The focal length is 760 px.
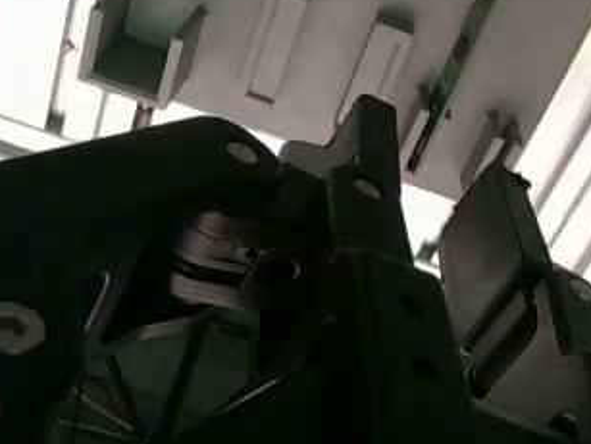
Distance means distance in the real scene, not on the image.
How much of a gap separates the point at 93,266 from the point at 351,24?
26.6cm

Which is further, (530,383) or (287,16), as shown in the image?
(287,16)

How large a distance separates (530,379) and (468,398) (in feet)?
0.110

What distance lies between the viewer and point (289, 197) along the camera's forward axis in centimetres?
11.2

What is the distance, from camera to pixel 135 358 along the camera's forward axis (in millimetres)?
1493

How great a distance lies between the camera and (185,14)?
34.2 centimetres

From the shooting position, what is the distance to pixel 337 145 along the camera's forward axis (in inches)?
5.45

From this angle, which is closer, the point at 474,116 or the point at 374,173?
the point at 374,173

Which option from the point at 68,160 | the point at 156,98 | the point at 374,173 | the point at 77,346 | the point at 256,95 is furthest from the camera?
the point at 256,95

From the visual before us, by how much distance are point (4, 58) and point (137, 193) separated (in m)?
0.311

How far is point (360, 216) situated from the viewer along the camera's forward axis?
0.109 metres

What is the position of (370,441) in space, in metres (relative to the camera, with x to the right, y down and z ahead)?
(0.007, 0.020, 0.070)

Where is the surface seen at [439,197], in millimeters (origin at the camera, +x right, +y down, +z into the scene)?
(74, -13, 386)

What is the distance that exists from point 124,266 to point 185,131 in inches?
0.89

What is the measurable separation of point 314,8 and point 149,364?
125.2 cm

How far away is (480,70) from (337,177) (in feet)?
0.799

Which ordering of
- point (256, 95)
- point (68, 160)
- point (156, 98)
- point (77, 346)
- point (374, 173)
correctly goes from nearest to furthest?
point (77, 346), point (68, 160), point (374, 173), point (156, 98), point (256, 95)

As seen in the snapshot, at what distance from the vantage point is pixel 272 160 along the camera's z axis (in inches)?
4.46

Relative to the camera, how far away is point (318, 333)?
0.096m

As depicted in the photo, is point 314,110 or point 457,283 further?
point 314,110

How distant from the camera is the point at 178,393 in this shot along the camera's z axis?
1.367m

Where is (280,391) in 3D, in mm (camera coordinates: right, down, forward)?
(-1, 18, 81)

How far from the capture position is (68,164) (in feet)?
0.308
